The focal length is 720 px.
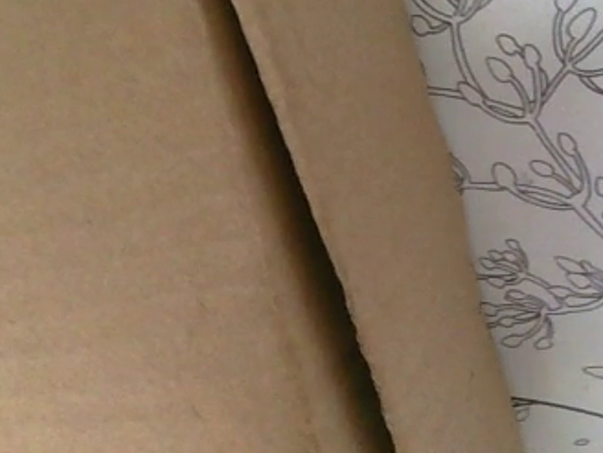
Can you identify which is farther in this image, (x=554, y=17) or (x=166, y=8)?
(x=554, y=17)

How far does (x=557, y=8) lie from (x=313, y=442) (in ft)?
0.28

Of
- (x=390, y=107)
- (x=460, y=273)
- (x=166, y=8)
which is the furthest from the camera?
(x=460, y=273)

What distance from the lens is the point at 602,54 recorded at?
0.413ft

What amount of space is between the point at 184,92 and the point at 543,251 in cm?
8.5

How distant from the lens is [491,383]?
0.15 m

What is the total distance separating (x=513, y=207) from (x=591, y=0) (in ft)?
0.14

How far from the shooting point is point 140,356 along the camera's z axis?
0.11 m

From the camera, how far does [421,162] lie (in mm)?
132

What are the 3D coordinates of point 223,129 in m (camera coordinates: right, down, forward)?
(-0.010, -0.012, 0.093)

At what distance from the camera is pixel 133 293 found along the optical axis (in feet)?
0.36

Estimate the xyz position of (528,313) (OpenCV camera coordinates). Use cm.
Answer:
(4.9, 1.9, 15.2)

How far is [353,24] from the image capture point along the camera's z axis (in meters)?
0.12

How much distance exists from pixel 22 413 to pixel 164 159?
0.06 meters

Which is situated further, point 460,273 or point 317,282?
point 460,273

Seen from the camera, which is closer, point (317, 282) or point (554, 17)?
point (317, 282)

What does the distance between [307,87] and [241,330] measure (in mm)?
35

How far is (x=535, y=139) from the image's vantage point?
0.14 m

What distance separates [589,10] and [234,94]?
7.0 cm

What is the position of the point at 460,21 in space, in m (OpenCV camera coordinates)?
(0.030, -0.039, 0.134)

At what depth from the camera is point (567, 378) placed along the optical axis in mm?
155

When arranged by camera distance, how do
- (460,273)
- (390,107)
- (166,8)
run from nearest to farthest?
(166,8) < (390,107) < (460,273)

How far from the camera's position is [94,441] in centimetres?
12.3
